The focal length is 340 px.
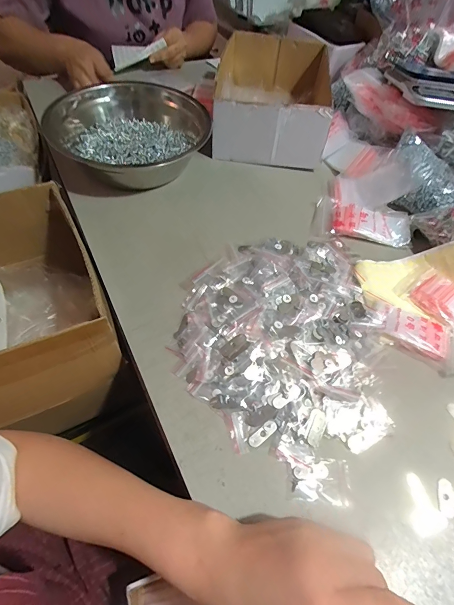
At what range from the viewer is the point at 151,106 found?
0.549 meters

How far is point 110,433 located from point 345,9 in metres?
1.092

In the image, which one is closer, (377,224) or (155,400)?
(155,400)

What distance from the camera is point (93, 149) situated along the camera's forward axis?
55.9 centimetres

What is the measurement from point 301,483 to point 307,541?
3.22 inches

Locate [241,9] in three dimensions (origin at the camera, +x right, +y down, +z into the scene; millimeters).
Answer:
(43, -862, 1004)

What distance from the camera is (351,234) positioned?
509 millimetres

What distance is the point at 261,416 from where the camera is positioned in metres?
0.349

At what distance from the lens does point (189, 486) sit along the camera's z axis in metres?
0.313

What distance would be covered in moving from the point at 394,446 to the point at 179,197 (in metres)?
0.438

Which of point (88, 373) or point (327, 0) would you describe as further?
point (327, 0)

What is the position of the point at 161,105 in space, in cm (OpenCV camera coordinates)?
(-10.5, -31.6, 54.7)

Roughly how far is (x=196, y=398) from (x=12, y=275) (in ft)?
1.239

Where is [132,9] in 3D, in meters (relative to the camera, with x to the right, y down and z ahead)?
(-0.206, -0.641, 0.746)

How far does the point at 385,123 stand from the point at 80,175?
502 millimetres

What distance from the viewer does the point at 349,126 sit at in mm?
626

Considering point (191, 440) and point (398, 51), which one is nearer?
point (191, 440)

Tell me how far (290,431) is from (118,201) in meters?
0.406

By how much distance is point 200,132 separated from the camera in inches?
21.64

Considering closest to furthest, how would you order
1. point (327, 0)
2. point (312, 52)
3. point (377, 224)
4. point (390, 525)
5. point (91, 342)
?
point (390, 525)
point (91, 342)
point (377, 224)
point (312, 52)
point (327, 0)

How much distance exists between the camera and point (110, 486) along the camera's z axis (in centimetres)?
30.2

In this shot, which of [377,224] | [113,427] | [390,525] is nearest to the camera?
[390,525]

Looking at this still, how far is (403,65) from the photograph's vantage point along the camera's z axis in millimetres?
628
